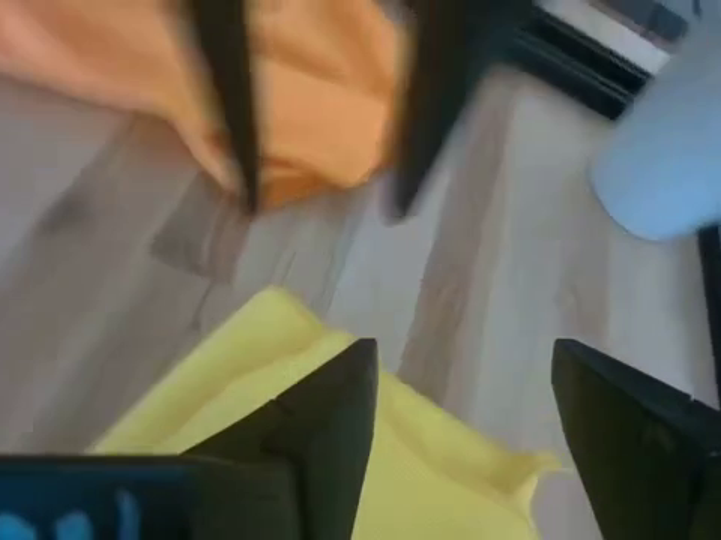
Q: Tell me the along-axis distance from the gripper's tips to the towel seen at [433, 465]. A rough figure will do.
A: 8 cm
Q: how much do we translate the arm in the plane perpendicular to the gripper's axis to target the towel seen at [433, 465]
A rough figure will do.
A: 0 cm left / 10 cm down
